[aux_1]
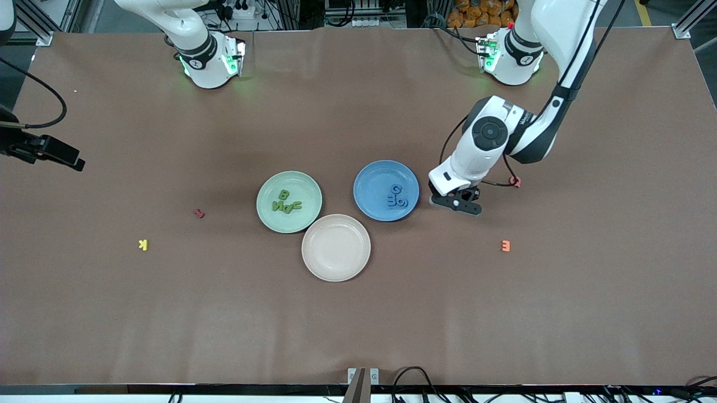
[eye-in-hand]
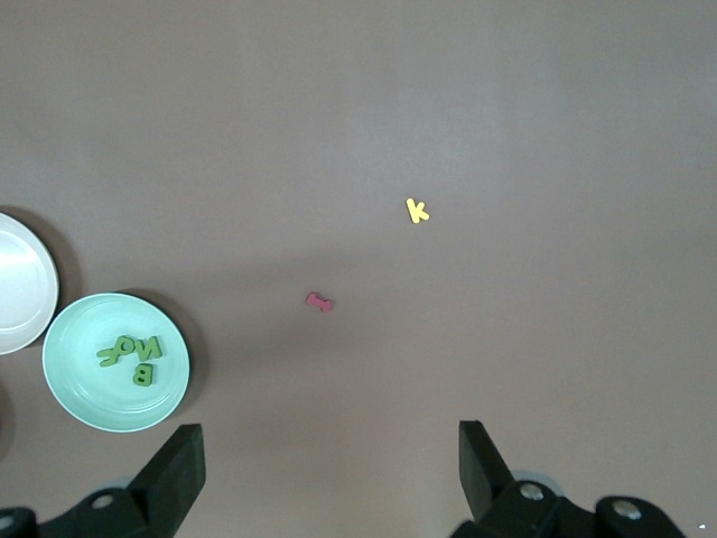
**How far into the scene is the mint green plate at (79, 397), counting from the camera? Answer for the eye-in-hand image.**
23.7 inches

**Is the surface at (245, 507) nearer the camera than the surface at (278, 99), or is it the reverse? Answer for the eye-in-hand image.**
the surface at (278, 99)

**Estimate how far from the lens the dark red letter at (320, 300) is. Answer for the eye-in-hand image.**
23.4 inches

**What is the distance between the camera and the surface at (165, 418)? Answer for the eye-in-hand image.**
24.6 inches

